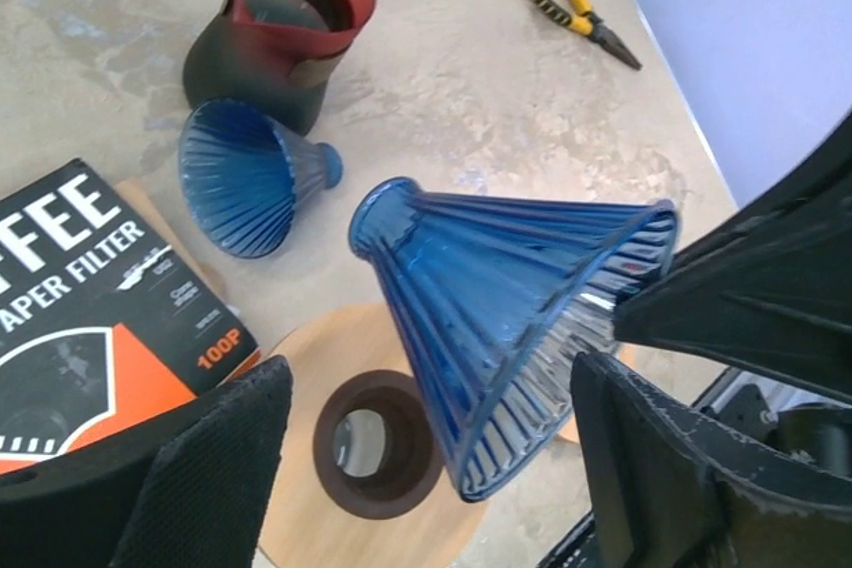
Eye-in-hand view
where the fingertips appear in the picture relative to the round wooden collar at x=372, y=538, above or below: above
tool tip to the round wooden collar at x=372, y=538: 5.0 in
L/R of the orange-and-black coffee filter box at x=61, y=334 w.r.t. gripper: left
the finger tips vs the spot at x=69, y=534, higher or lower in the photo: higher
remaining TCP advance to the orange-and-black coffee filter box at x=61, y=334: 3.0 in
